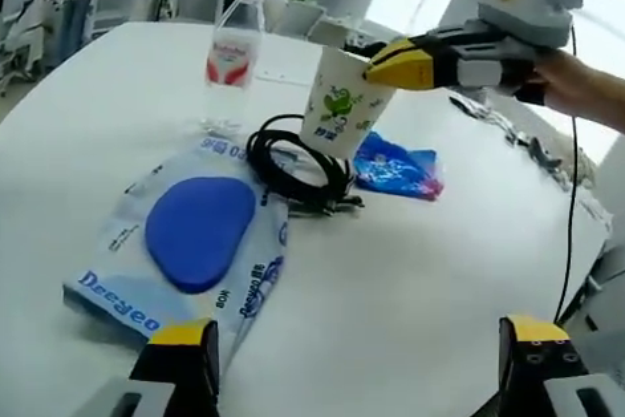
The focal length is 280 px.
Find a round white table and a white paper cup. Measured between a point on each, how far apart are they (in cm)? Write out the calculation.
Round white table: at (404, 288), depth ~ 22.7 cm
White paper cup: at (340, 112), depth ~ 21.2 cm
Gap in the image plane ~ 15.3 cm
Depth gap = 22.7 - 21.2 = 1.5 cm
Total distance = sqrt(gap in the image plane**2 + depth gap**2) = sqrt(15.3**2 + 1.5**2) = 15.4 cm
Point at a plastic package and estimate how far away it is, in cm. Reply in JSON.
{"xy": [198, 233], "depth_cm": 17.5}
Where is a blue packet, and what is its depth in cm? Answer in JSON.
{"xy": [401, 167], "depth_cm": 35.5}
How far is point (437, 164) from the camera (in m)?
0.377
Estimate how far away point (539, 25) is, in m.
0.140
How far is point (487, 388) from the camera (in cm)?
17.2
